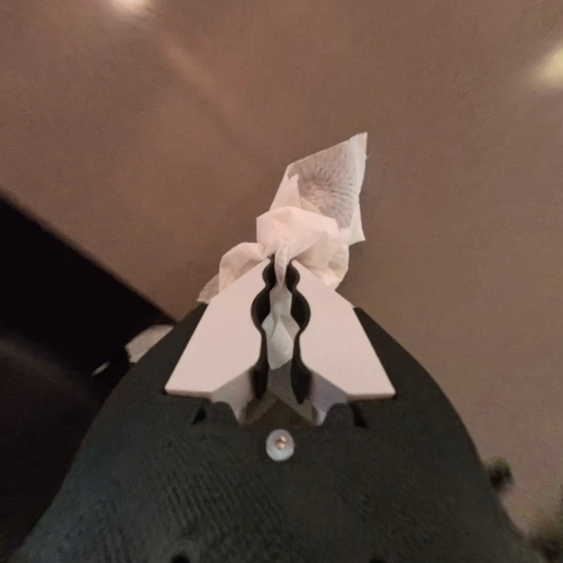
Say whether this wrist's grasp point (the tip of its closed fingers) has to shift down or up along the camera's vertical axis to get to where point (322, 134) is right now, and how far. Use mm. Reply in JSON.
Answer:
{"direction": "up", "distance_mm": 77}

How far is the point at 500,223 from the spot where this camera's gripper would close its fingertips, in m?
0.16

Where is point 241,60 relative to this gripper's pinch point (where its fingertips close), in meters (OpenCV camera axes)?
(-0.023, -0.111, -0.018)

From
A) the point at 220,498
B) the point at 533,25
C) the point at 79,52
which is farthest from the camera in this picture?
the point at 533,25

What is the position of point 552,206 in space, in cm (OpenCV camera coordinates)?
(19.6, -5.4, 17.1)

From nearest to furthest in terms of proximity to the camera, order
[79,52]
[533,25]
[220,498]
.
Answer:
[220,498] < [79,52] < [533,25]

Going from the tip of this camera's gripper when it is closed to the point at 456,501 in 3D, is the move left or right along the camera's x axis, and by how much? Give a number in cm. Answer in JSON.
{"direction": "right", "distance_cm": 3.1}

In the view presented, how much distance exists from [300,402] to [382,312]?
91mm

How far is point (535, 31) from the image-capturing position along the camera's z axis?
0.485 ft

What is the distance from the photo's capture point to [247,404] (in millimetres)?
177

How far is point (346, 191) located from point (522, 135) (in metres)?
0.13

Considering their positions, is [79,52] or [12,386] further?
[12,386]

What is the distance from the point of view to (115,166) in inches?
5.41

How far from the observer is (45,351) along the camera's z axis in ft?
0.72

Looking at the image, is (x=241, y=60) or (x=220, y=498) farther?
(x=241, y=60)

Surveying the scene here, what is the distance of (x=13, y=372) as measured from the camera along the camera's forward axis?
0.17 meters

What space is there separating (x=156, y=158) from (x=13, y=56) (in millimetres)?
80

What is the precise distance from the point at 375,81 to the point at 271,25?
0.07 metres

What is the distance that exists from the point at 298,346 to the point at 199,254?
103 mm

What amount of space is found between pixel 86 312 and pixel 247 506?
0.995 feet

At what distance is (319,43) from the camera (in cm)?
13.7

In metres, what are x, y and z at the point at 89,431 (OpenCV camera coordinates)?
(-0.045, 0.035, 0.055)

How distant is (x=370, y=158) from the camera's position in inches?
5.99

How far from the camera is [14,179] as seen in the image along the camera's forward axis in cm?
13.3

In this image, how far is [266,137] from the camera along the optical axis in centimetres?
14.4

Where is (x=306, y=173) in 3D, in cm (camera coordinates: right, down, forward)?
(1.5, -6.5, 14.2)
